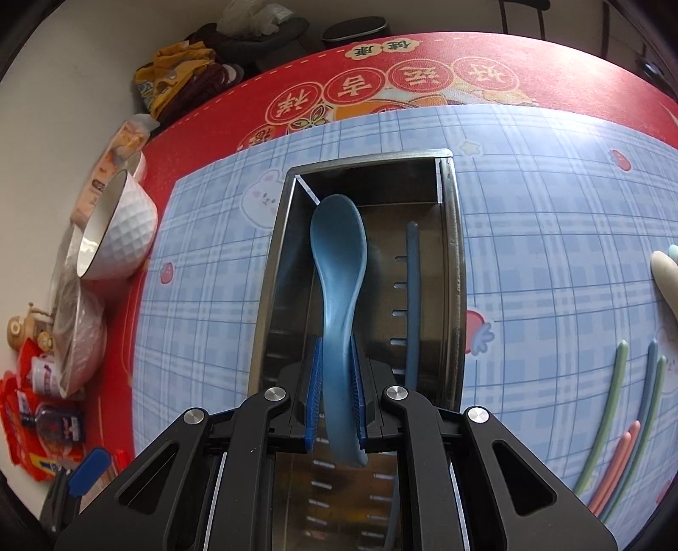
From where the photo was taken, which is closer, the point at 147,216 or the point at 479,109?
the point at 479,109

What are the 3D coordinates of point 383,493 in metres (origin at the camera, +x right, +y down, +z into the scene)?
(0.028, 0.121, 0.111)

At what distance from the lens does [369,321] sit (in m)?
0.14

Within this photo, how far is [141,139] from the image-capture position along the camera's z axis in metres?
0.42

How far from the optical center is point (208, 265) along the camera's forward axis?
0.21 meters

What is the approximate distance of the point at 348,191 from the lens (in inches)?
6.09

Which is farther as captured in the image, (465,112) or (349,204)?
(465,112)

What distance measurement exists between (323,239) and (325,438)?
115 millimetres

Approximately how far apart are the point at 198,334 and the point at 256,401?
14.5 cm

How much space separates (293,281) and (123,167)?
49.5 cm

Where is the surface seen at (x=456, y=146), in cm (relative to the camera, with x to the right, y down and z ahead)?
(8.9, -9.9, 15.8)

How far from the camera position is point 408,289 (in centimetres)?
14.0

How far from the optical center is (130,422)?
202 millimetres

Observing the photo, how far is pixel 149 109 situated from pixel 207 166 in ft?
1.68

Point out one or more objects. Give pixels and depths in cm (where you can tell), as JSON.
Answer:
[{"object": "blue spoon", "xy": [337, 254], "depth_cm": 14.1}, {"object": "steel utensil tray", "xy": [453, 271], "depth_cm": 9.9}, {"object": "blue chopstick", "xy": [411, 297], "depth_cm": 13.8}, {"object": "pale spoon", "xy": [665, 275]}]

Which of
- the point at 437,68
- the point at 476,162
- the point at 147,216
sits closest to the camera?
the point at 476,162

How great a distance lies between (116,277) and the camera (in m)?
0.24

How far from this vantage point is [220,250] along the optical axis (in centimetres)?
20.8
